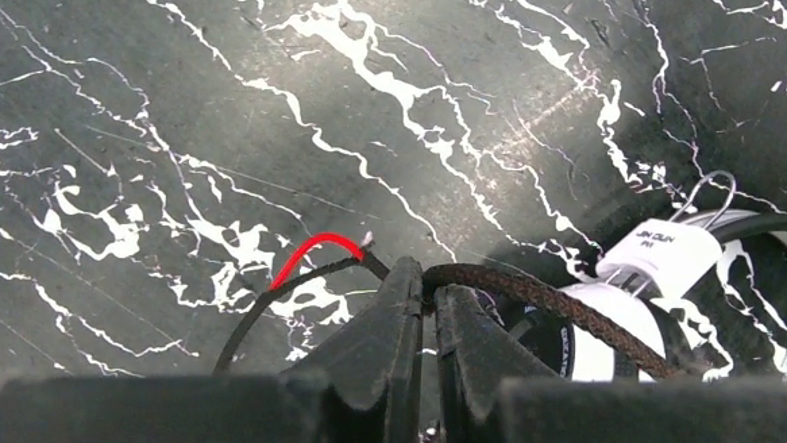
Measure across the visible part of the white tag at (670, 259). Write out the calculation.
True size ≈ 4.0 cm
Opposite edges: (619, 243), (708, 271)
Size in pixels = √((708 − 619)² + (271 − 243)²) = 93 px
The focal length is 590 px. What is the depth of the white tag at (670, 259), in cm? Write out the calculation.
Distance from the camera = focal length × true size / size in pixels = 590 × 4.0 / 93 = 25.4 cm
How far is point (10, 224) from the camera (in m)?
0.245
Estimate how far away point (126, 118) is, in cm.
24.4
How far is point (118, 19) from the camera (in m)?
0.236
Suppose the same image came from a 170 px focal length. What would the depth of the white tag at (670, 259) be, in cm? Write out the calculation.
Distance from the camera = focal length × true size / size in pixels = 170 × 4.0 / 93 = 7.3 cm
